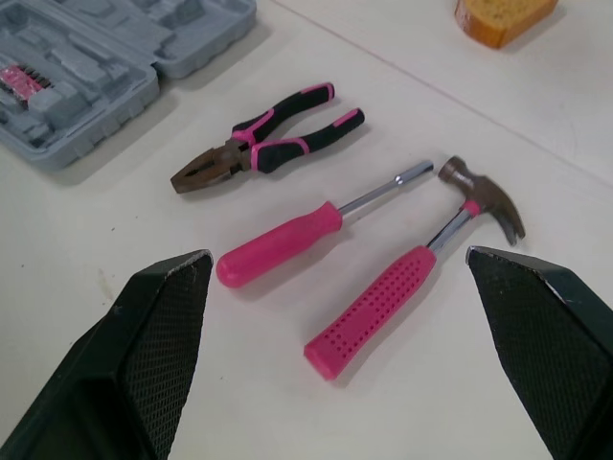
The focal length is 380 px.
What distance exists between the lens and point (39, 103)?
28.2 centimetres

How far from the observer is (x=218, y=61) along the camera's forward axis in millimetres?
343

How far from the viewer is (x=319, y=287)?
0.239 metres

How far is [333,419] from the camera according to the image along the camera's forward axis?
0.202m

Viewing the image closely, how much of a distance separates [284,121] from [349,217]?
0.102 metres

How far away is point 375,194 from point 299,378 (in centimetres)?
13.5

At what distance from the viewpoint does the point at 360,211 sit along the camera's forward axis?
267mm

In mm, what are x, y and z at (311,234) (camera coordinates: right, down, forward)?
(2, 4, 242)

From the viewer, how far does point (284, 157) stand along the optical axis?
0.907ft

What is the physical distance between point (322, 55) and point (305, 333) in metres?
0.265

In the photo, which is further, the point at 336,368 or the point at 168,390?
the point at 336,368

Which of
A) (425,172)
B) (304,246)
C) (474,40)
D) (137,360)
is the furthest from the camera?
(474,40)

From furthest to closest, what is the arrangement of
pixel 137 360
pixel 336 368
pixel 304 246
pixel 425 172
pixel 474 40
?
pixel 474 40 → pixel 425 172 → pixel 304 246 → pixel 336 368 → pixel 137 360

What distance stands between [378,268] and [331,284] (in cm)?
3.3

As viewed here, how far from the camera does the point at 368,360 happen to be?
0.715ft

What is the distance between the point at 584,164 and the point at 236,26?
32.9cm

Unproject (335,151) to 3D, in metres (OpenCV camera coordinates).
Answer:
(0.021, -0.060, 0.294)

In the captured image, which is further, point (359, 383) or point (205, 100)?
point (205, 100)

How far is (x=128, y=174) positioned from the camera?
0.898ft

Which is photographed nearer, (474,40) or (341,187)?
(341,187)

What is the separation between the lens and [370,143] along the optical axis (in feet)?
0.991

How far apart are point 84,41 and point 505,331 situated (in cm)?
37.8

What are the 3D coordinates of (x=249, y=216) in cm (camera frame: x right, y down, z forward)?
(-4.1, -0.9, 26.2)
